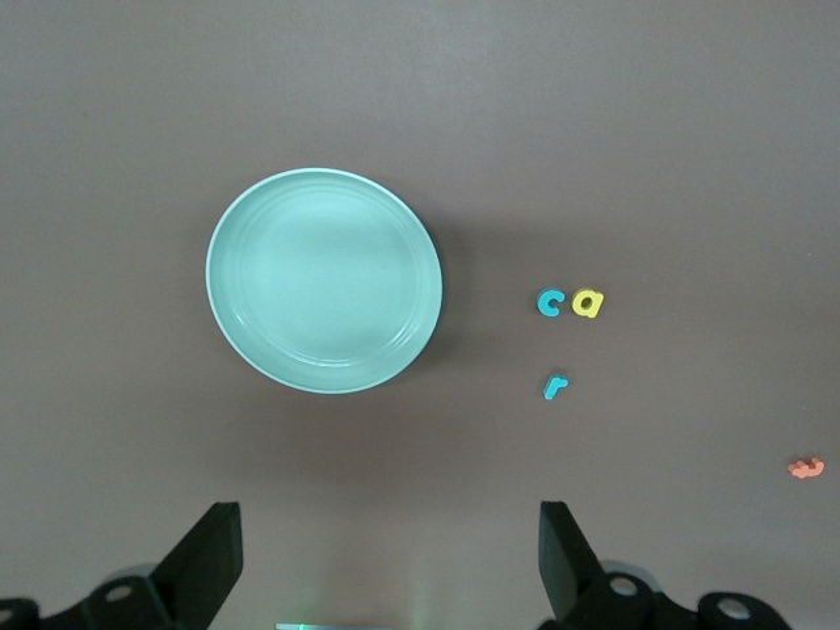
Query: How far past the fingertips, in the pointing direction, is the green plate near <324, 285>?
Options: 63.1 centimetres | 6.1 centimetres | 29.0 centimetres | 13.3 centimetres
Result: 29.0 centimetres
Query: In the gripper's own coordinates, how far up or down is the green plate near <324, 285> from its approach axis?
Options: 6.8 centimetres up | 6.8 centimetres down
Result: 6.8 centimetres up
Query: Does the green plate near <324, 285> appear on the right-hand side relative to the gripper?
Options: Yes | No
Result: No
